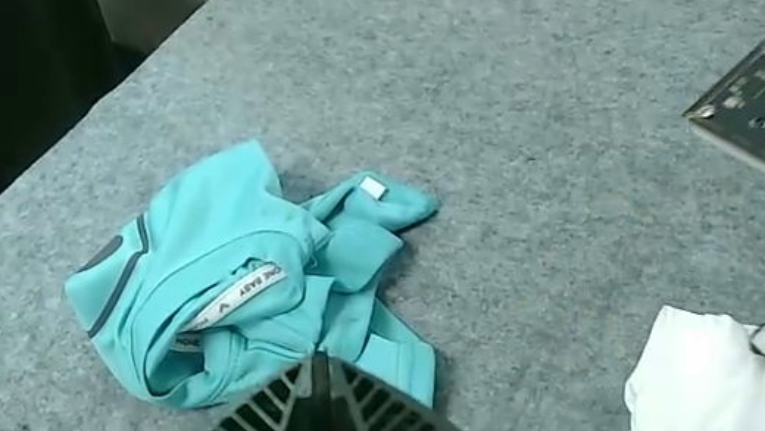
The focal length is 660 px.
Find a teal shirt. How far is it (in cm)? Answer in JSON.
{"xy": [231, 281], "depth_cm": 32.3}
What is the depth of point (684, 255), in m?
0.342
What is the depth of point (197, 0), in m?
0.867
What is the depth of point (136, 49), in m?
1.045
